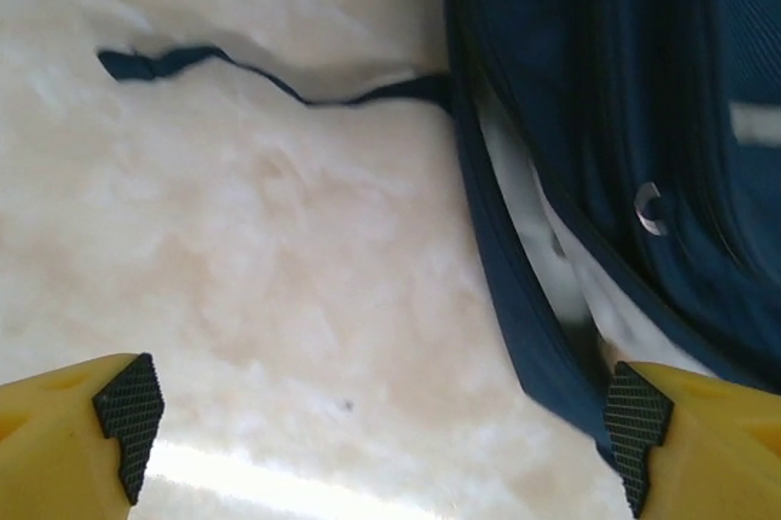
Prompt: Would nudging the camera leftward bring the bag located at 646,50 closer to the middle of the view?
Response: No

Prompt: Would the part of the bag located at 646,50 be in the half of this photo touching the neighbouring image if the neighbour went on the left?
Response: No

